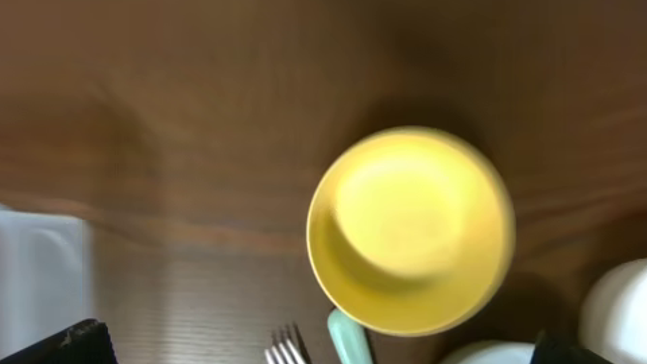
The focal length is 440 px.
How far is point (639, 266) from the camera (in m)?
0.274
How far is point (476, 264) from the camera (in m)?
0.269
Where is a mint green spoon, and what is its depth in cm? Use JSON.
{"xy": [348, 332], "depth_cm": 29.0}
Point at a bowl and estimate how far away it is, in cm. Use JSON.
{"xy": [410, 216], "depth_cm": 29.6}
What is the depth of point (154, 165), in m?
0.291
